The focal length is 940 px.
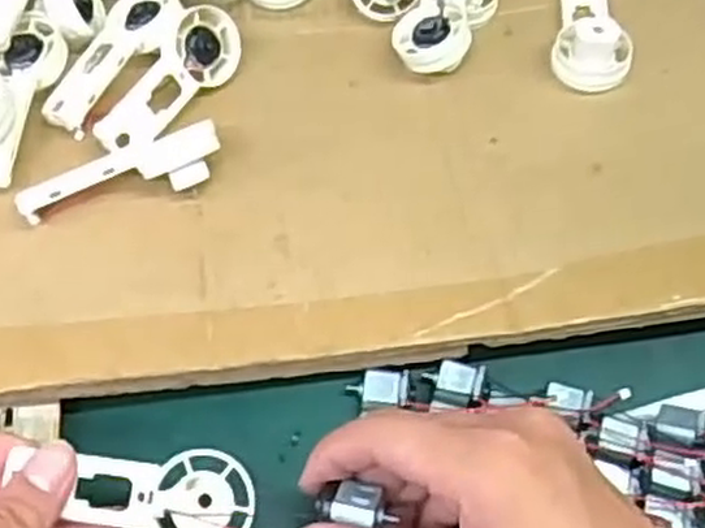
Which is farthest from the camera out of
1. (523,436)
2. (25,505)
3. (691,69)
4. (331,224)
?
(691,69)

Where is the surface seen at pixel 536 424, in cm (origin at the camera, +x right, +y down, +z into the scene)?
(5.9, 5.1, 30.3)

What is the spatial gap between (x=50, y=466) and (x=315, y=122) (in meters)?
0.216

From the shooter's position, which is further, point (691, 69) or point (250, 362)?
point (691, 69)

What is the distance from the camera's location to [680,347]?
44.0cm

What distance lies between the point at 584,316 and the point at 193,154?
0.190 m

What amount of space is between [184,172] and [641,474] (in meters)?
0.238

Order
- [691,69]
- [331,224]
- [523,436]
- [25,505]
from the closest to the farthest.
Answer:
1. [523,436]
2. [25,505]
3. [331,224]
4. [691,69]

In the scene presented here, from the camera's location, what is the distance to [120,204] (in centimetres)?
43.6

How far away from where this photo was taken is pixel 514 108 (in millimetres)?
485

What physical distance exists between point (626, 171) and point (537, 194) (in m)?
0.046

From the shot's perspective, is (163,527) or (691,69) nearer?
(163,527)

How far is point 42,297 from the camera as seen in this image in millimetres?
411

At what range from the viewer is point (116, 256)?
42.3 cm

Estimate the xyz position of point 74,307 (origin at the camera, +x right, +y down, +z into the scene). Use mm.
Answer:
(-122, 19, 410)

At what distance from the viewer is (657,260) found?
16.77 inches

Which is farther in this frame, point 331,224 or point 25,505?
point 331,224

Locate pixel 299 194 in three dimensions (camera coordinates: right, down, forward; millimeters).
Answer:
(-25, -33, 447)

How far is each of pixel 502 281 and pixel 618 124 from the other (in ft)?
0.384

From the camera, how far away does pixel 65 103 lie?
17.73 inches

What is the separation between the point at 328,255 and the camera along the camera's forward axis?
1.406 ft

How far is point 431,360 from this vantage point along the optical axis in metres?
0.419

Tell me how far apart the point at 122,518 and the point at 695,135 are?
323mm
